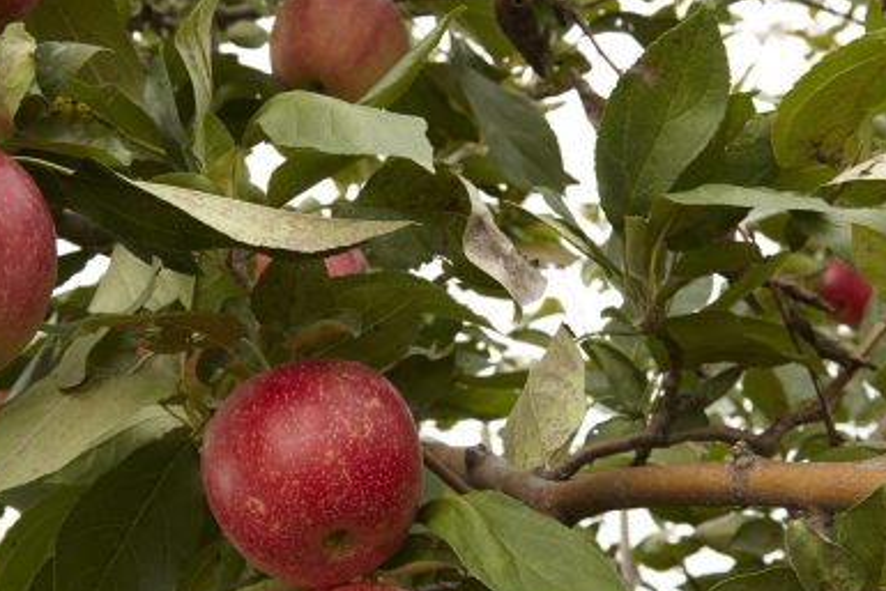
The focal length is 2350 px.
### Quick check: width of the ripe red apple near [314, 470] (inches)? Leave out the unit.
2.9

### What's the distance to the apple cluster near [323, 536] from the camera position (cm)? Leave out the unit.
78.3

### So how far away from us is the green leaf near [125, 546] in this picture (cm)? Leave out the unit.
86.4

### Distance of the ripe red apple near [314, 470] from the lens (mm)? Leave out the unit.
775

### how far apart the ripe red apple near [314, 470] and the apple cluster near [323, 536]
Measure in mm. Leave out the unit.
24

